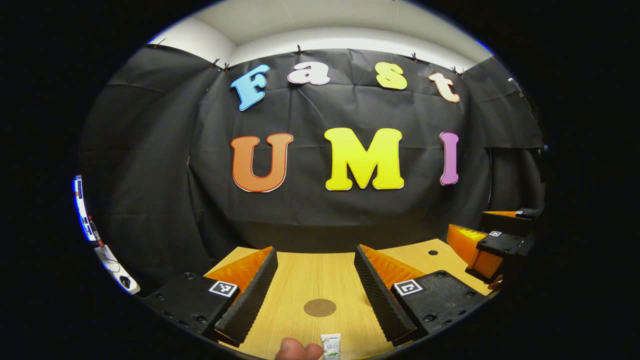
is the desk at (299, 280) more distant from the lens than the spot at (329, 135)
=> No
